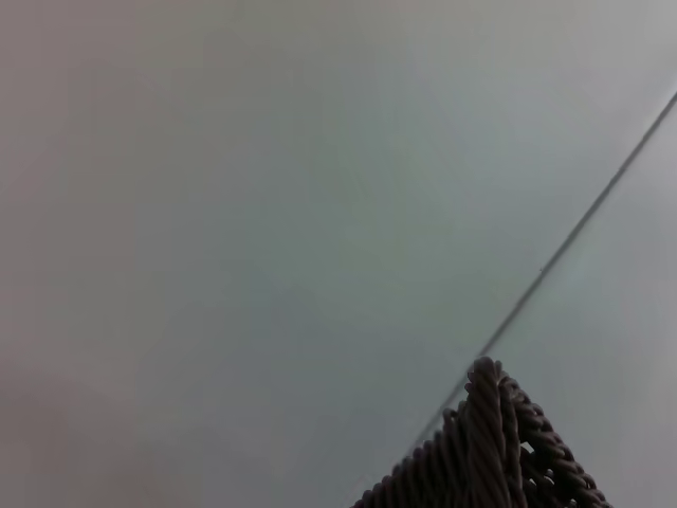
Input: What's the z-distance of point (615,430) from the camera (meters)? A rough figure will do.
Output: 0.54 m.
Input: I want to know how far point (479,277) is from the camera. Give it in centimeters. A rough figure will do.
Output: 42 cm.
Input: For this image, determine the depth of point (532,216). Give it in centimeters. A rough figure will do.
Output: It's 43 cm away.
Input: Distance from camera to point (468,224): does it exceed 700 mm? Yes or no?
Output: no
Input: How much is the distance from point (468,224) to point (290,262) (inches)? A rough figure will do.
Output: I'd say 5 in.
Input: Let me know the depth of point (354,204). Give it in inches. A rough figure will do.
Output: Looks like 14 in.
